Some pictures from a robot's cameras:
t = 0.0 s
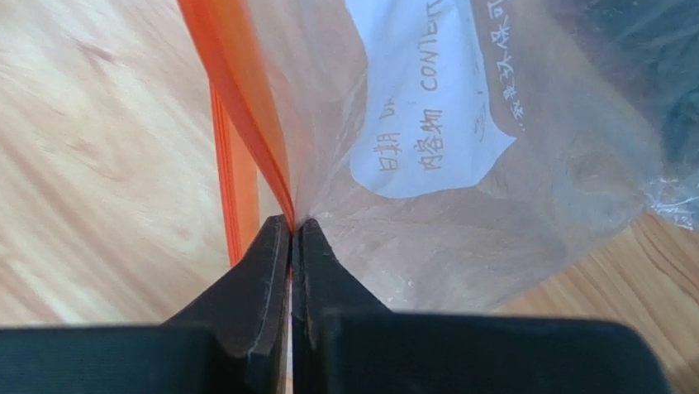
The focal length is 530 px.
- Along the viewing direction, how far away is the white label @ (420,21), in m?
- Roughly 0.260 meters.
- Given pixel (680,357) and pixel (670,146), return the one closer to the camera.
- Pixel (670,146), I think.
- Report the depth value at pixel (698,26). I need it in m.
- The camera is 0.282 meters from pixel (698,26).
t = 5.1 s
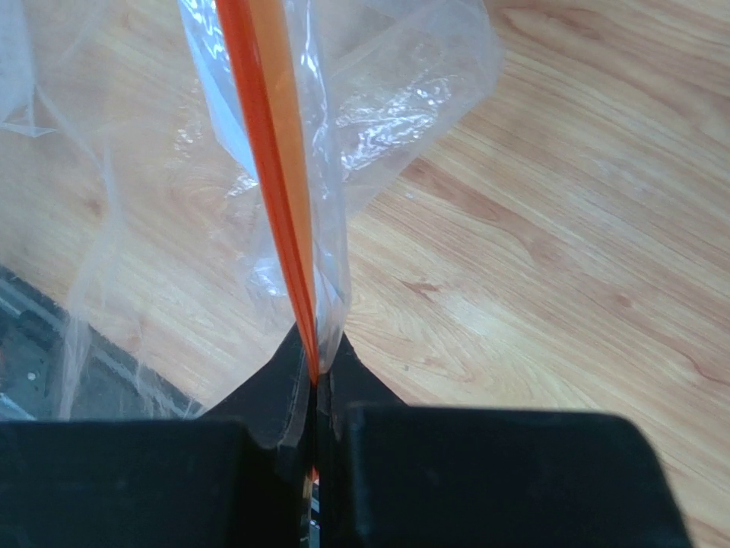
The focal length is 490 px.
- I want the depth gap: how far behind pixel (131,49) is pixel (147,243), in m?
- That's about 0.054 meters.
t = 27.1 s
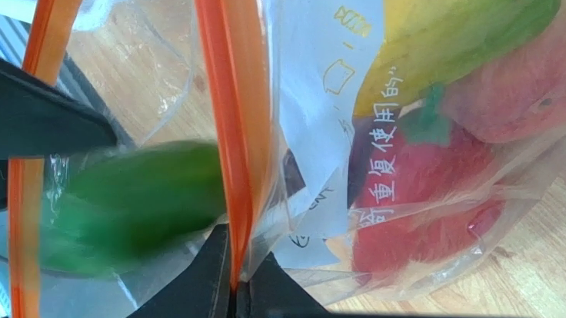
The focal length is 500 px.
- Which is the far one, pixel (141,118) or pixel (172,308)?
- Probably pixel (141,118).
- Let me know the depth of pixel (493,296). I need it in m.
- It's roughly 0.314 meters from the lens.
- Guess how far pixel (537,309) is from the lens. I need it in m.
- 0.300 meters, roughly.
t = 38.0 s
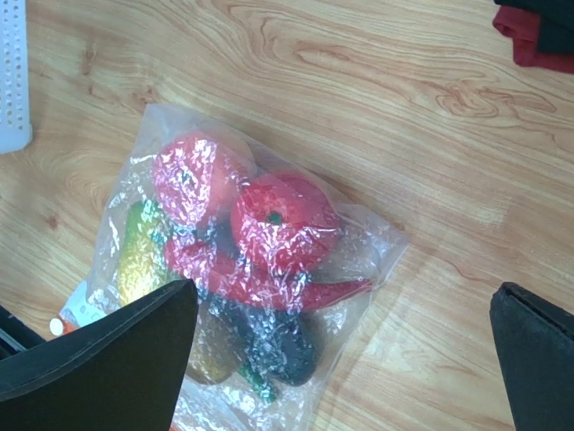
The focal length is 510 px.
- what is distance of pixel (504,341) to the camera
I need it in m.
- 0.133 meters or so.
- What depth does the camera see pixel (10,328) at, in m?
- Pixel (10,328) sits about 0.584 meters away.
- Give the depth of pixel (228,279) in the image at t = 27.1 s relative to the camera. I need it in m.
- The depth is 0.101 meters.
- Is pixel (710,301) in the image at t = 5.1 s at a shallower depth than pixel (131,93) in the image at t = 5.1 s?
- yep
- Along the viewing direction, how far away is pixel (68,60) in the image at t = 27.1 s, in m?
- I'd estimate 0.550 meters.
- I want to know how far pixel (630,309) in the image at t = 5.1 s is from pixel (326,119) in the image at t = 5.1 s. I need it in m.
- That's roughly 0.201 meters.
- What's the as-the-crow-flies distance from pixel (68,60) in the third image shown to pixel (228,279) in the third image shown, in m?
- I'd say 0.525 meters.
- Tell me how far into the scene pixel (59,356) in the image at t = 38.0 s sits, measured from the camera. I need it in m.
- I'd estimate 0.096 meters.
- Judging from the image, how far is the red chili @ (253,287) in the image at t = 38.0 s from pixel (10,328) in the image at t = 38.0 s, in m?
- It's about 0.366 meters.
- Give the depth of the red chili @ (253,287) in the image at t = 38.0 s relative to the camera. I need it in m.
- It's roughly 0.358 meters from the lens.
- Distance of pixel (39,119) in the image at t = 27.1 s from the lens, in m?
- Its depth is about 0.146 meters.
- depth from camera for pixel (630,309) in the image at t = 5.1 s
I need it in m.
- Its depth is about 0.288 meters.
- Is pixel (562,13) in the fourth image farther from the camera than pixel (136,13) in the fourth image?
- nope
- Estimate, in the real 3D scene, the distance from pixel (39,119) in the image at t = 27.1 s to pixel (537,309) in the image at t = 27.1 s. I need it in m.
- About 0.288 meters apart.
